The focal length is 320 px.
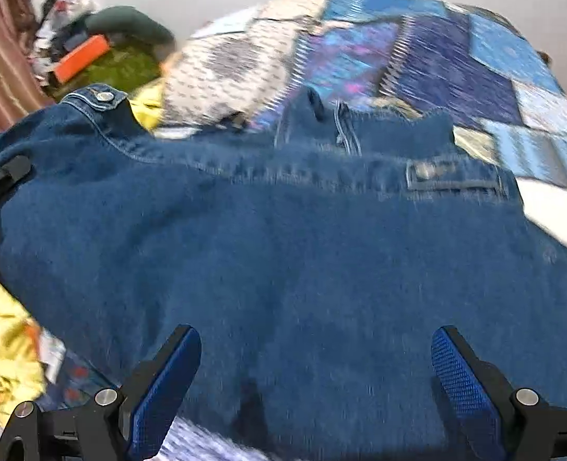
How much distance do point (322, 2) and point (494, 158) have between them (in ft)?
1.691

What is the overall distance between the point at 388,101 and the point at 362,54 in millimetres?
131

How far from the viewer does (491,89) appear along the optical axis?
383 millimetres

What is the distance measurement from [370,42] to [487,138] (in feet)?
0.816

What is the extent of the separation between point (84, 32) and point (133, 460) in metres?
1.652

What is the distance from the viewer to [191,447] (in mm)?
160

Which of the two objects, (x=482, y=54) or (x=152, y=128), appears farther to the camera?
(x=152, y=128)

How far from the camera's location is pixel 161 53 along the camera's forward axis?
4.923 ft

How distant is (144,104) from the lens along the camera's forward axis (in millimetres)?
537

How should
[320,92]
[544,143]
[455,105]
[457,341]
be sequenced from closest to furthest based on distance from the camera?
[457,341] → [544,143] → [455,105] → [320,92]

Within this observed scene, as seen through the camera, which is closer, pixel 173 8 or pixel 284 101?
pixel 284 101

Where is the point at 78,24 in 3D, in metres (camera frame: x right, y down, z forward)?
(-0.993, -0.974, 1.057)

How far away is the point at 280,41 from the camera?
0.516m

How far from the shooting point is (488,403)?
0.060 metres

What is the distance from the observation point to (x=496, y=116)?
354 mm

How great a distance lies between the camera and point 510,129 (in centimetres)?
33.2

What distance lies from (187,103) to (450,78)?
43.7cm

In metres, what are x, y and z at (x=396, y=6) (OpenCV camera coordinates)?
(0.219, -0.471, 0.519)

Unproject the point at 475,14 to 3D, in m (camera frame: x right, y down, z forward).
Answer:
(0.381, -0.456, 0.465)

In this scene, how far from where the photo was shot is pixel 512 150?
303 mm

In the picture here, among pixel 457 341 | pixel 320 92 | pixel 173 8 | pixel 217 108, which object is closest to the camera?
pixel 457 341

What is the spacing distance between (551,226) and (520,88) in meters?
0.326

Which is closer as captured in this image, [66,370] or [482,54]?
[66,370]
